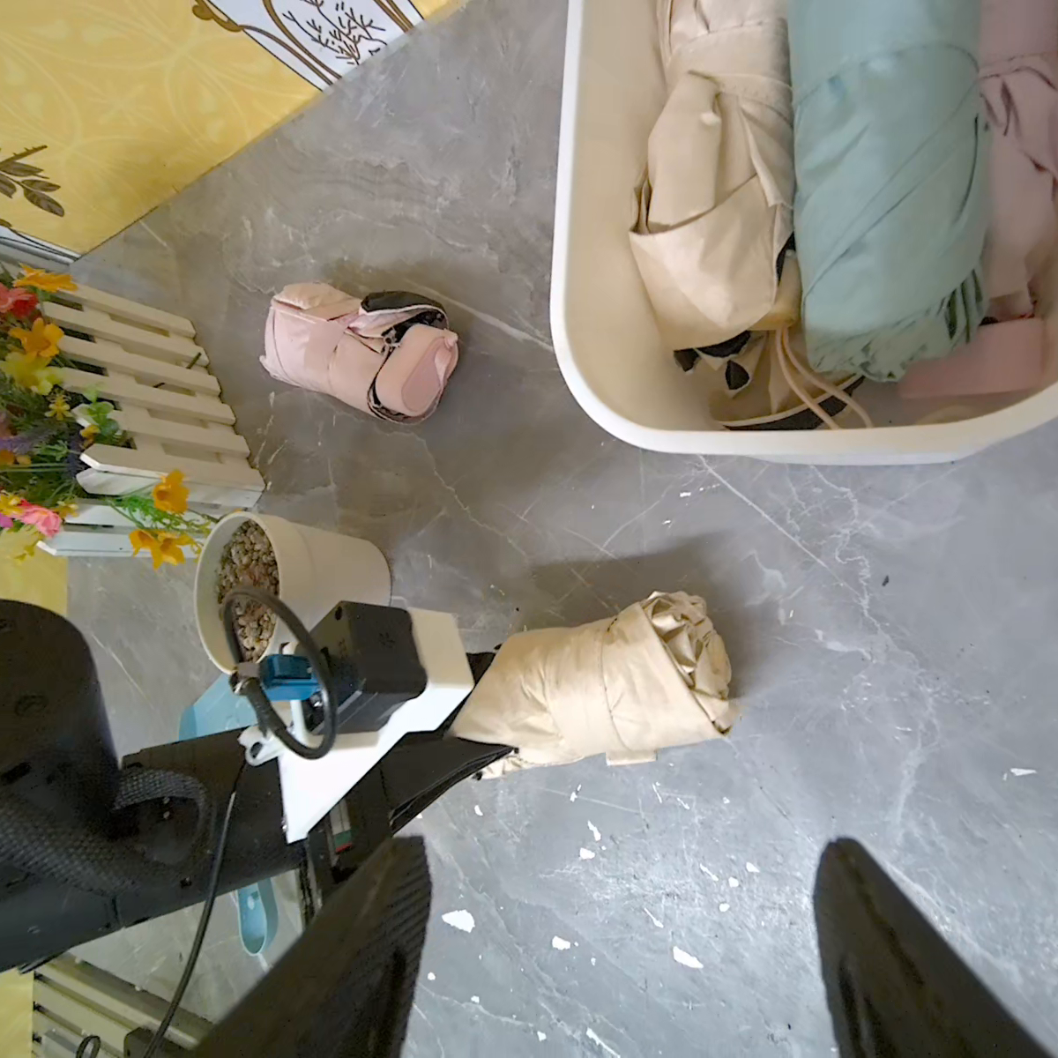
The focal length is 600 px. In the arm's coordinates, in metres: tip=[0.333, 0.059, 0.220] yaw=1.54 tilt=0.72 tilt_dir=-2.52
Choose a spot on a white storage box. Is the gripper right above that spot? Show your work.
White storage box: pixel (575, 274)
Going straight down, the gripper lands at: (825, 688)
Gap right in the image ≈ -0.057 m
Gap up in the image ≈ 0.141 m
Image right, in the arm's axes = (cos(yaw), sin(yaw)) = (cos(1.54), sin(1.54)) = (0.031, 1.000)
Image up, in the arm's axes = (-sin(yaw), cos(yaw)) = (-1.000, 0.031)
Move = gap right × image right + gap up × image up = -0.057 × (0.031, 1.000) + 0.141 × (-1.000, 0.031) = (-0.143, -0.053) m
Target = tip + move = (0.333, 0.059) + (-0.143, -0.053) = (0.190, 0.006) m
Distance to move = √((-0.143)² + (-0.053)²) = 0.153 m
Lined up (within 0.02 m)? 0.153 ≥ 0.02, so no
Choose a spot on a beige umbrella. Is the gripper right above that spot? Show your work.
Beige umbrella: pixel (616, 681)
Going straight down, the gripper lands at: (825, 688)
Gap right in the image ≈ -0.081 m
Gap up in the image ≈ 0.003 m
Image right, in the arm's axes = (cos(yaw), sin(yaw)) = (cos(1.54), sin(1.54)) = (0.031, 1.000)
Image up, in the arm's axes = (-sin(yaw), cos(yaw)) = (-1.000, 0.031)
Move = gap right × image right + gap up × image up = -0.081 × (0.031, 1.000) + 0.003 × (-1.000, 0.031) = (-0.006, -0.081) m
Target = tip + move = (0.333, 0.059) + (-0.006, -0.081) = (0.327, -0.022) m
Distance to move = √((-0.006)² + (-0.081)²) = 0.081 m
Lined up (within 0.02 m)? 0.081 ≥ 0.02, so no
